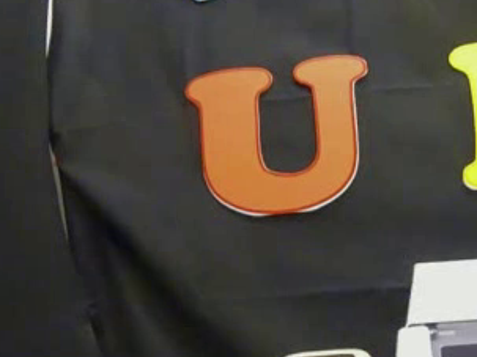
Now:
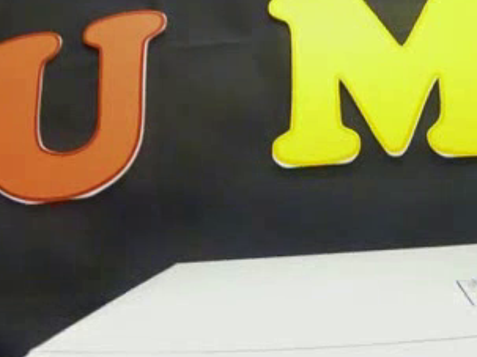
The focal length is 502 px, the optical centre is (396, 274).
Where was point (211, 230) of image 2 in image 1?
[414, 238]
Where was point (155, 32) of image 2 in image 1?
[359, 75]
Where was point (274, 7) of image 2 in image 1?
[454, 59]
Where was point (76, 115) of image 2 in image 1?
[295, 142]
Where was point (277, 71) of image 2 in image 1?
[462, 113]
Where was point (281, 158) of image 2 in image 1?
[469, 182]
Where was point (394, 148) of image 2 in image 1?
out of view
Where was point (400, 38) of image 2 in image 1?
out of view
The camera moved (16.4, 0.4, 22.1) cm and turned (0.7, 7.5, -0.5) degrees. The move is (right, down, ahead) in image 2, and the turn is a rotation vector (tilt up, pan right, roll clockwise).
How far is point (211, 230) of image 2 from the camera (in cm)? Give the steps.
Match in image 1: (414, 238)
Lens distortion: too large to triangulate
Depth by eye ≈ 60.9 cm
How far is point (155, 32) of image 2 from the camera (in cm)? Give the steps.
Match in image 1: (359, 75)
Lens distortion: too large to triangulate
Depth by eye ≈ 55.2 cm
